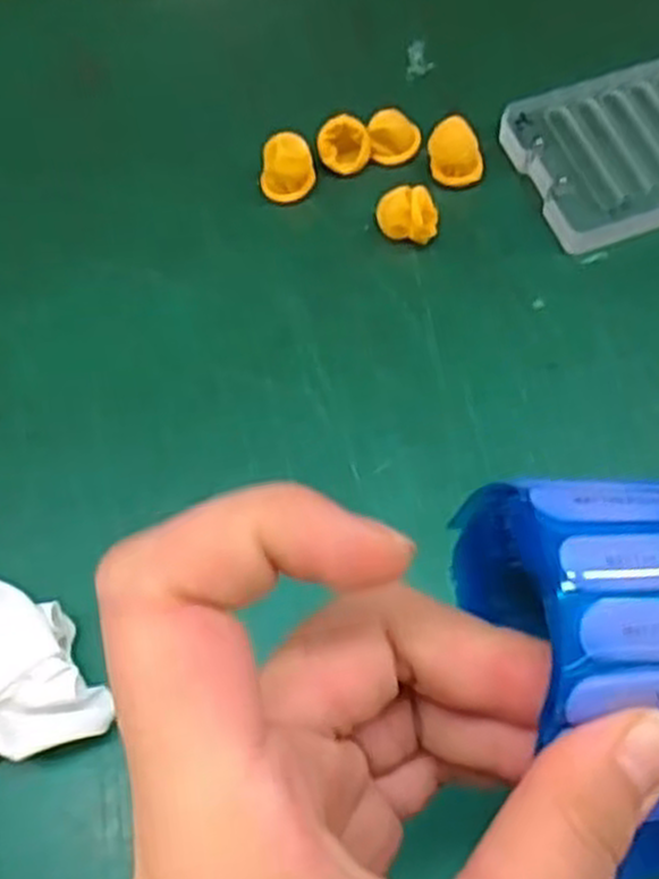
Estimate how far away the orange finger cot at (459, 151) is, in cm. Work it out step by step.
Endpoints: (455, 114), (455, 189)
Physical size ≈ 2.8 cm
Size in pixels = 189 - 114 = 75 px
Focal length ≈ 880 px
Depth = focal length × physical size / size in pixels = 880 × 2.8 / 75 = 32.9 cm
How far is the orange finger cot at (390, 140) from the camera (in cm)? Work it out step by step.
Endpoints: (394, 107), (394, 166)
Physical size ≈ 2.3 cm
Size in pixels = 166 - 107 = 59 px
Depth = focal length × physical size / size in pixels = 880 × 2.3 / 59 = 34.3 cm
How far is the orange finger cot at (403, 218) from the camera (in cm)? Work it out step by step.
Endpoints: (375, 215), (439, 215)
Physical size ≈ 2.3 cm
Size in pixels = 439 - 375 = 64 px
Depth = focal length × physical size / size in pixels = 880 × 2.3 / 64 = 31.6 cm
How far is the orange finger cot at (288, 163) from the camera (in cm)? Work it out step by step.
Endpoints: (289, 130), (289, 204)
Physical size ≈ 2.8 cm
Size in pixels = 204 - 130 = 74 px
Depth = focal length × physical size / size in pixels = 880 × 2.8 / 74 = 33.3 cm
